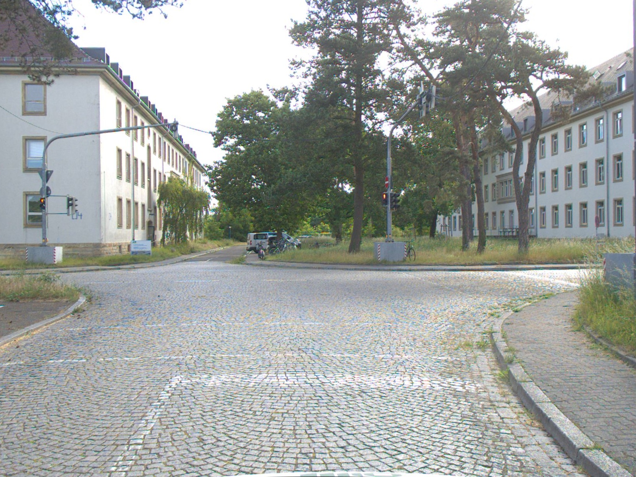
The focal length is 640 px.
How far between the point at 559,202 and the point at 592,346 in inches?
2352

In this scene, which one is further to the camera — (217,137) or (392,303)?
(217,137)

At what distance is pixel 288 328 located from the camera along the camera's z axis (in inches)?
414

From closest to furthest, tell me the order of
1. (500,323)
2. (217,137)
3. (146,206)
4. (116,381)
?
(116,381), (500,323), (217,137), (146,206)

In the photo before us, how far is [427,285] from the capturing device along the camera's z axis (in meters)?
19.6

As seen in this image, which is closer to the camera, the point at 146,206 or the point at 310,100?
the point at 310,100

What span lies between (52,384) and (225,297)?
8.88 m

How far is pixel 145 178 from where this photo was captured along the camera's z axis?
57.3 meters

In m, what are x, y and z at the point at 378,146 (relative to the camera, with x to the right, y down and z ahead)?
(3.36, -4.87, 35.71)

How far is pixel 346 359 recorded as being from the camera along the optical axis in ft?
26.2

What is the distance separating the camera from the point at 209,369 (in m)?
7.42

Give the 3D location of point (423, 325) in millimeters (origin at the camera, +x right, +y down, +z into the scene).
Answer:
(1818, 1426, 11070)

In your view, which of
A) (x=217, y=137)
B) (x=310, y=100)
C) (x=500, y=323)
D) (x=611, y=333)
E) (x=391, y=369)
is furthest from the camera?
(x=217, y=137)

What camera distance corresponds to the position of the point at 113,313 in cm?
1324

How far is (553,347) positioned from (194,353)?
471 cm

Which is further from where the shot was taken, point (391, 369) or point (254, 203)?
point (254, 203)

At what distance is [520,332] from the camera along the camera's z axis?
9682 mm

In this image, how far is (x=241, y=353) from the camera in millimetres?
8419

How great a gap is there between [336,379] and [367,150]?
97.1 ft

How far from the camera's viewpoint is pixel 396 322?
11.5 metres

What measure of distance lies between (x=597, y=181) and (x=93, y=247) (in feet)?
139

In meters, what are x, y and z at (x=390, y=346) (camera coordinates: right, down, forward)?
(1.02, 1.44, 9.06)

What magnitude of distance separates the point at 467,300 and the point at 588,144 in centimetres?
4899
